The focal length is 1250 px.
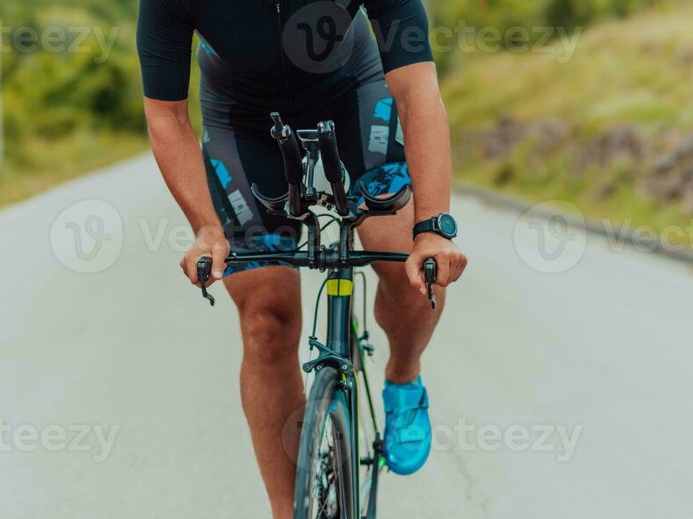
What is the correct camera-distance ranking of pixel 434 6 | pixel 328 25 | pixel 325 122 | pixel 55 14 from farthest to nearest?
pixel 434 6, pixel 55 14, pixel 328 25, pixel 325 122

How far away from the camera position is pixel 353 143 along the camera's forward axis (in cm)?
361

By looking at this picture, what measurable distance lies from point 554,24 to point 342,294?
128 feet

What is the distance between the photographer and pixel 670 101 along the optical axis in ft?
71.0

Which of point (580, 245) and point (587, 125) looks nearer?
point (580, 245)

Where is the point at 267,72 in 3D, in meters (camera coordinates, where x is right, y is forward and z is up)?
(-0.22, 3.40, 0.51)

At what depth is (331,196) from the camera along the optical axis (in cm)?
310

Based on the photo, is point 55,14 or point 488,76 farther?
point 55,14

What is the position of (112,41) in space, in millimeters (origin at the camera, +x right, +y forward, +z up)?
(-8480, 44908, 7898)

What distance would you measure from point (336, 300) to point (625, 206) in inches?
579

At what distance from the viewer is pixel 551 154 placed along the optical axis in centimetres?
2284

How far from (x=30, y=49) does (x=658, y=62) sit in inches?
835

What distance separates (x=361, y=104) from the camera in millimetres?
3600

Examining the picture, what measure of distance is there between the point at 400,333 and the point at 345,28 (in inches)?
37.7

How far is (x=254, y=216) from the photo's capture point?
3.41 meters

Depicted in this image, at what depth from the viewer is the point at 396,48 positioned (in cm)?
323

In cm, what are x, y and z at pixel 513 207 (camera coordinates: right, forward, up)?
(271, 2033, 84)

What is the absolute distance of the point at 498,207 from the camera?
68.8 feet

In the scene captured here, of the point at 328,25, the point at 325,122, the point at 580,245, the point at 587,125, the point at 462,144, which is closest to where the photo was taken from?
the point at 325,122

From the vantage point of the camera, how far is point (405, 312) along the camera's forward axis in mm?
3700

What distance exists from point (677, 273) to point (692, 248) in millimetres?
1267

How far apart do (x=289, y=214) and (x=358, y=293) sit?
5.50 m

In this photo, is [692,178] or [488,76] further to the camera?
[488,76]
